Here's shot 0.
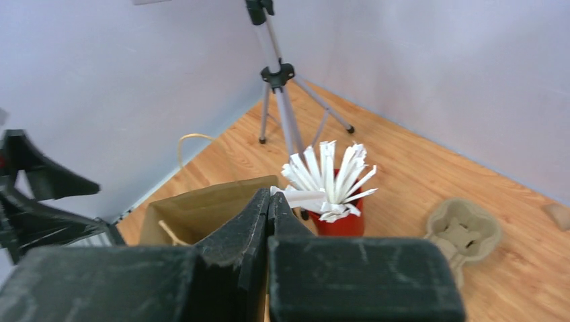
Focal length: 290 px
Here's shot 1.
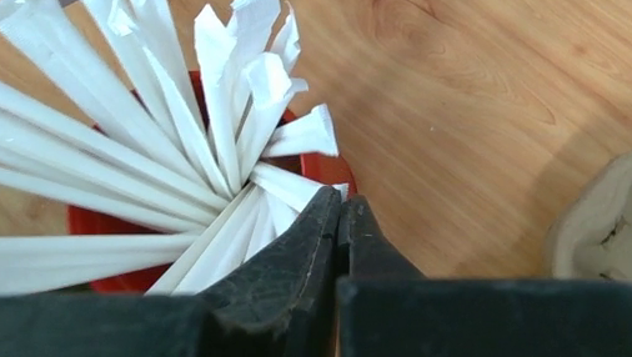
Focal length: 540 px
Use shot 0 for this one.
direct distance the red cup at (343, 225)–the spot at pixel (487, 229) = 26 cm.
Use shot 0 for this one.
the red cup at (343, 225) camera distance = 51 cm.
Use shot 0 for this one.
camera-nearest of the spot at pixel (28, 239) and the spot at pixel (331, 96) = The spot at pixel (28, 239).
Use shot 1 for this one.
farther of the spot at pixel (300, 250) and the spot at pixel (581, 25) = The spot at pixel (581, 25).
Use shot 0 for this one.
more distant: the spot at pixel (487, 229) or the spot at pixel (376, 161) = The spot at pixel (376, 161).
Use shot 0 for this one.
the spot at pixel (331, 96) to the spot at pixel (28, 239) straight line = 76 cm.
